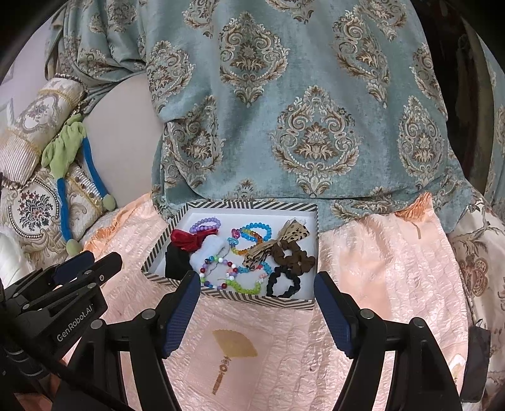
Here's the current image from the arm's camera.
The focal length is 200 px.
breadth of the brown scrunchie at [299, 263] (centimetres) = 4.2
